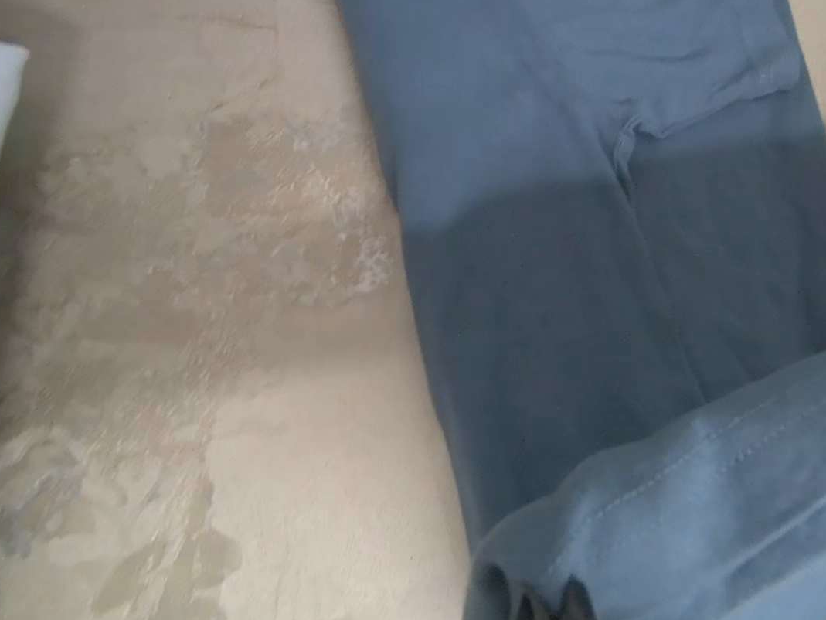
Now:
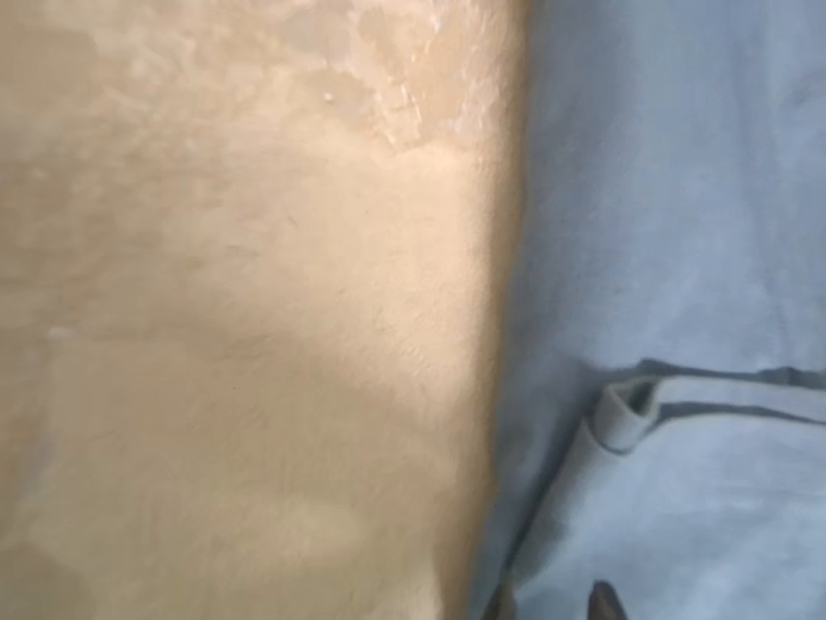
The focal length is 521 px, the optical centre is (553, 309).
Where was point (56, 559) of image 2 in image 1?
[223, 534]
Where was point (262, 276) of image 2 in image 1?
[281, 392]
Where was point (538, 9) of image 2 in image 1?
[392, 208]
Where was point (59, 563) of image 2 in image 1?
[224, 535]
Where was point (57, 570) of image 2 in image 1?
[224, 538]
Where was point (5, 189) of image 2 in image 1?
[174, 385]
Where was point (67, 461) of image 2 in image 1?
[219, 492]
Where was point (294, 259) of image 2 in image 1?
[294, 380]
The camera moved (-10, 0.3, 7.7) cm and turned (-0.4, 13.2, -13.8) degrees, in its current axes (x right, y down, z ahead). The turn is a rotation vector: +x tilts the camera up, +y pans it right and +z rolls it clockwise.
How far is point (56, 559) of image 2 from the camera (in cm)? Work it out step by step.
Match in image 1: (223, 534)
Lens distortion: small, but non-square pixels can throw off triangulation
Depth ≈ 8.3 cm
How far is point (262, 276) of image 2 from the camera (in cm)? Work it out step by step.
Match in image 1: (281, 392)
Lens distortion: small
Corrected for the turn = (281, 392) rotated by (0.4, -13.2, 13.8) degrees = (90, 307)
Shift in x = 90 - 262 = -172 px
Pixels from centre = 90 - 553 = -463 px
Depth = (focal length * move right - pixels from centre * move ahead) / shift = (521 * (-10) - (-463) * 7.7) / (-172) = (-5210 - (-3565.1)) / (-172) = -1644.9 / (-172) = 9.6 cm
